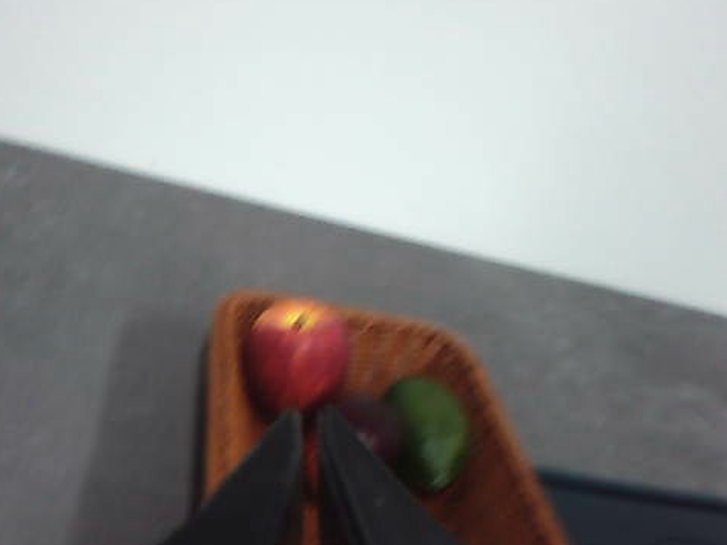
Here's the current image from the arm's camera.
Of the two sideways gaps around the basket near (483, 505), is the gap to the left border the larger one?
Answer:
yes
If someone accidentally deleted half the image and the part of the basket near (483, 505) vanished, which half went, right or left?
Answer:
right
